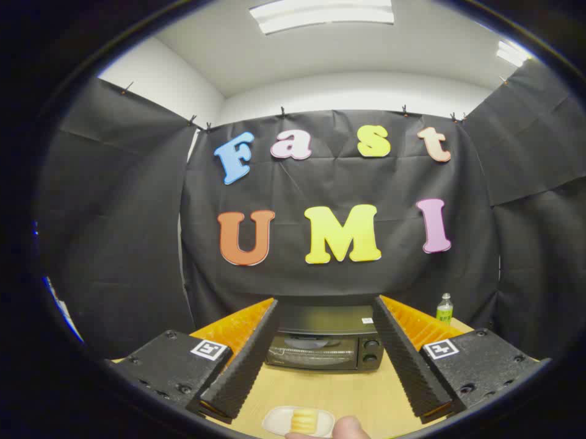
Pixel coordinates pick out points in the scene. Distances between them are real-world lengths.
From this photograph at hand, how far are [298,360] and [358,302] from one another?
0.456 m

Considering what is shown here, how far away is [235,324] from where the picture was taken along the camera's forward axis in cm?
10.4

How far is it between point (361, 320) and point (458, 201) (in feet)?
2.870

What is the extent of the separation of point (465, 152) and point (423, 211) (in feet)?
2.015

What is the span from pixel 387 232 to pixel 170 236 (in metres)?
1.143

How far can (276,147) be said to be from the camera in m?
1.135

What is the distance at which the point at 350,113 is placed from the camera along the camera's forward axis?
1.121 metres

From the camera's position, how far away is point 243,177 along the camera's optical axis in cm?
111.6

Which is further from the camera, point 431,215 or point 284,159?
point 284,159

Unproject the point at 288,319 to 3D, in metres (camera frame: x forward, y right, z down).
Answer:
(0.516, -0.025, 0.333)

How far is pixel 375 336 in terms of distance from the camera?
1.174 ft

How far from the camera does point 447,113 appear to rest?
1.006m

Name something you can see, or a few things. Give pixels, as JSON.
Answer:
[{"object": "light wooden table", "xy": [360, 393]}, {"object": "small white oval dish", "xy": [278, 420]}]

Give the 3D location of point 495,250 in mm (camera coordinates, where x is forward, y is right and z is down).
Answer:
(623, 1042, 176)

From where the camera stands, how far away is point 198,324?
910 millimetres

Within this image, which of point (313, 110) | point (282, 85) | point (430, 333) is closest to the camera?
point (430, 333)

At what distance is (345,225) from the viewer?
913 mm

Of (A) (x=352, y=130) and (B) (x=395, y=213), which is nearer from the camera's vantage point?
(B) (x=395, y=213)
